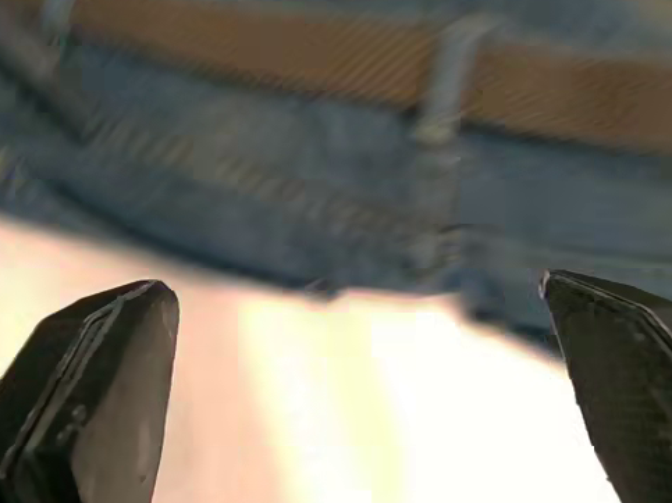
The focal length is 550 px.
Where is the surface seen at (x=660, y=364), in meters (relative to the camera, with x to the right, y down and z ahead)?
(0.040, 0.014, 0.068)

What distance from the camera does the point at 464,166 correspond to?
0.200 metres

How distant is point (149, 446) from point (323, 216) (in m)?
0.136

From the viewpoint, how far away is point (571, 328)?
0.094 metres

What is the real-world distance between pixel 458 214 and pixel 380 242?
3.0cm

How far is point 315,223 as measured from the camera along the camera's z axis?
207 millimetres

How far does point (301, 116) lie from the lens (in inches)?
8.37

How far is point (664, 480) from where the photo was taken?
68 millimetres

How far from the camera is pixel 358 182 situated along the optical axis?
0.206m

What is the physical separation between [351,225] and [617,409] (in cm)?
13.6

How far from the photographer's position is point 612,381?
7.9 centimetres

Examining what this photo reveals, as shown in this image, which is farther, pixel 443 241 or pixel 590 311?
pixel 443 241

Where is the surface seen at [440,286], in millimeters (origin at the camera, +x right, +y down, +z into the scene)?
(39, 13, 204)

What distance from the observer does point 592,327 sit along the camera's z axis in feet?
0.281

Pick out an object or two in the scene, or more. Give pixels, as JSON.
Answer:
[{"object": "belt", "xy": [301, 52]}]

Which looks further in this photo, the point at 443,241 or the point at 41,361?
the point at 443,241
